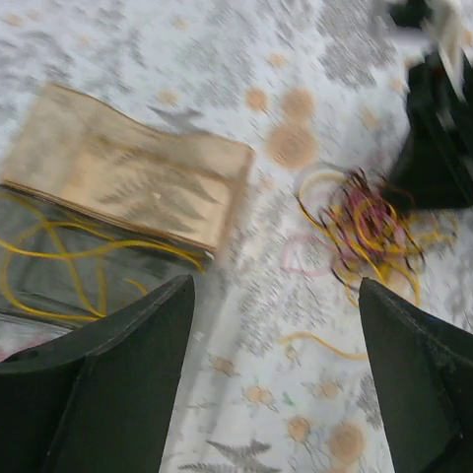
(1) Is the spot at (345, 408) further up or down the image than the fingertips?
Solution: Down.
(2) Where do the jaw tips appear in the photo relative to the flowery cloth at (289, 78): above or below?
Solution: Below.
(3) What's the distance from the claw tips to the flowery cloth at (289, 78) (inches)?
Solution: 10.7 inches.
